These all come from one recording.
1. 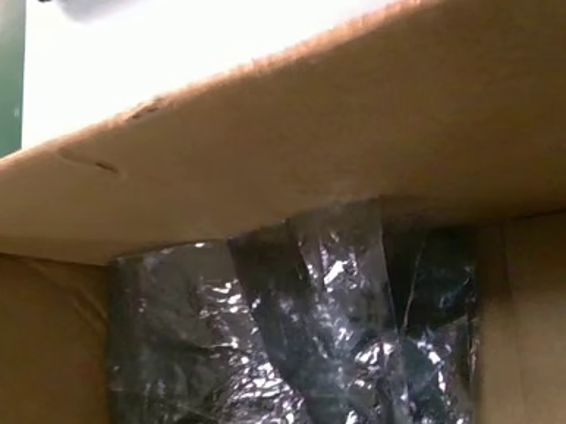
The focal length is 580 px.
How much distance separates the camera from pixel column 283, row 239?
0.223 m

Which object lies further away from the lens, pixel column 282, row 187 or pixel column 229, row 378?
pixel column 229, row 378

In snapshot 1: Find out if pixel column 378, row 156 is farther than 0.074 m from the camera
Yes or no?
yes

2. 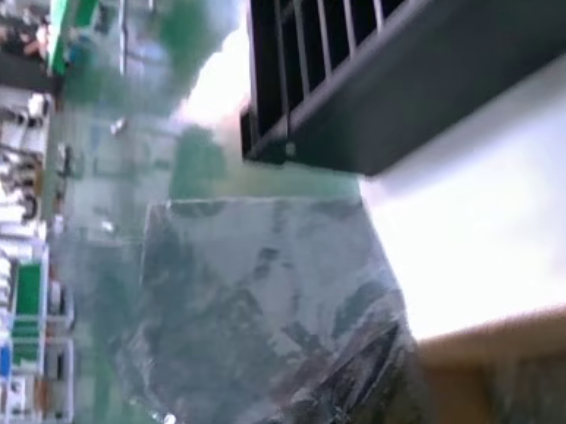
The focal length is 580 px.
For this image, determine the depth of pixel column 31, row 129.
4.625 m

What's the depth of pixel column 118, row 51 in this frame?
5.733 m

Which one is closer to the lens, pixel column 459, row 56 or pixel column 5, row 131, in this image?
pixel column 459, row 56

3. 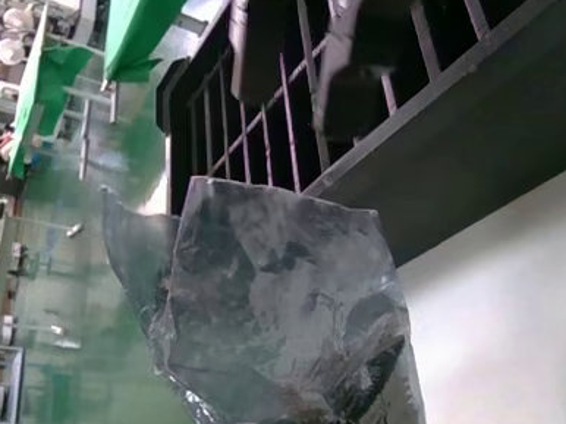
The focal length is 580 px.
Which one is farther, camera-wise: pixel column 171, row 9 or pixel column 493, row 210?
pixel column 171, row 9

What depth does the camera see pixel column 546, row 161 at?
0.424 m

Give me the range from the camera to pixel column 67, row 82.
4.736 m

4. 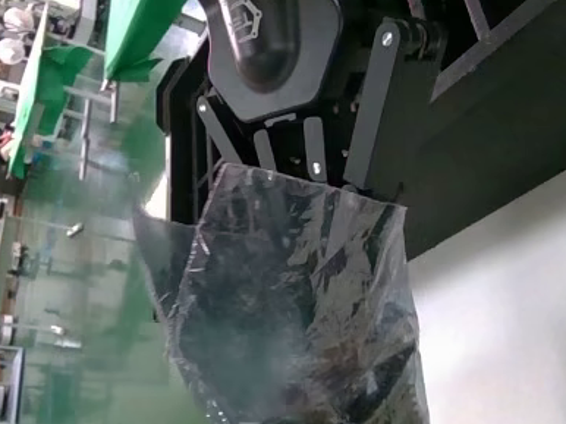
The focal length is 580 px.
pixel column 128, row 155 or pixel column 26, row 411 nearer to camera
pixel column 128, row 155

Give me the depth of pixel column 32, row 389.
6.002 m

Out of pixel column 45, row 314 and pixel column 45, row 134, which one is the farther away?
pixel column 45, row 314

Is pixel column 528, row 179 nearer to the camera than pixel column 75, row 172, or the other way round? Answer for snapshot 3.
pixel column 528, row 179

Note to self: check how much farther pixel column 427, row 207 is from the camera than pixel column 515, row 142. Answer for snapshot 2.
0.082 m

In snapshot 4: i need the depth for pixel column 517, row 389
0.420 m

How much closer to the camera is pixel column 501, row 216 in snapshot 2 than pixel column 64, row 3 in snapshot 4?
5.063 m

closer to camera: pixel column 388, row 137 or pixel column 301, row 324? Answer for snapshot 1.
pixel column 388, row 137

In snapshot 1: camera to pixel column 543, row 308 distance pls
0.224 m

